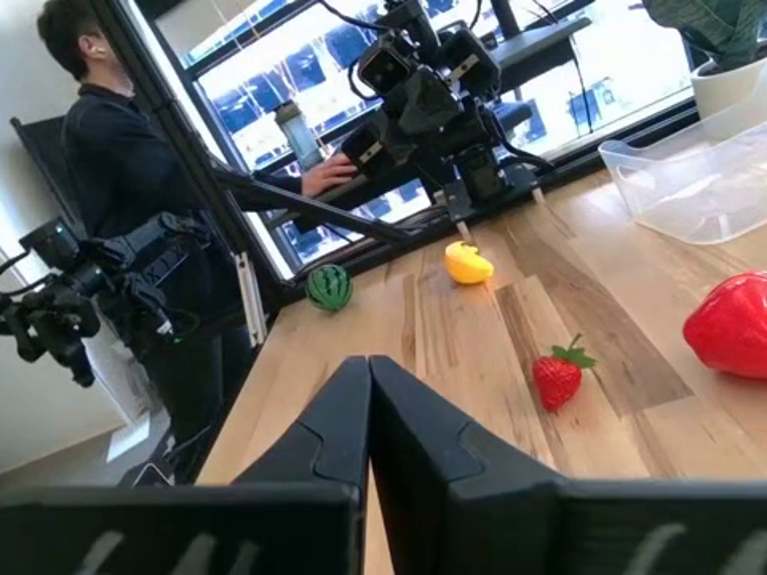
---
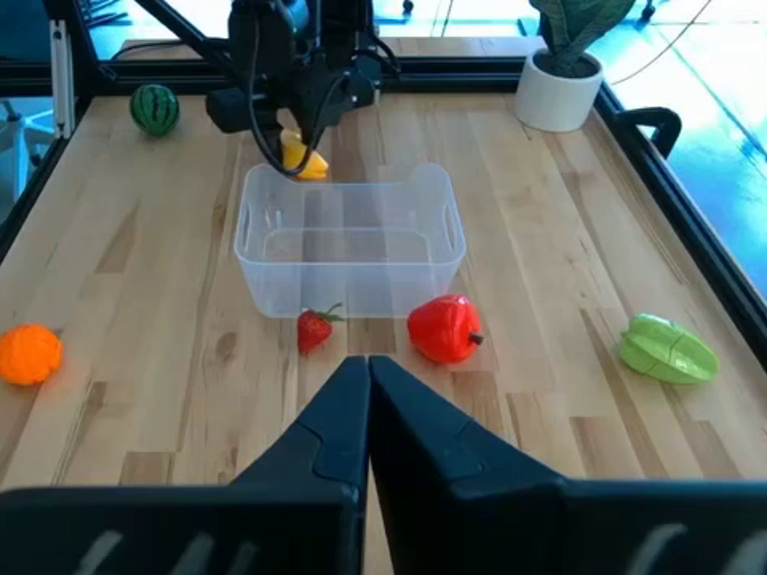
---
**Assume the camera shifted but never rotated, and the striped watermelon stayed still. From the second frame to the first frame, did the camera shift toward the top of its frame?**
yes

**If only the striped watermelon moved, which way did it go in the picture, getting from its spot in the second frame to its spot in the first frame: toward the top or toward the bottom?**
toward the bottom

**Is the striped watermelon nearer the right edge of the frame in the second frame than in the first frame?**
no

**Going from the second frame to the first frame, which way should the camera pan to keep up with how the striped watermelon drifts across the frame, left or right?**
right

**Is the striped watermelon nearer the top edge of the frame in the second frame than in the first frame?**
yes

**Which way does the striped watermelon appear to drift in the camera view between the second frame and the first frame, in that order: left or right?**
right

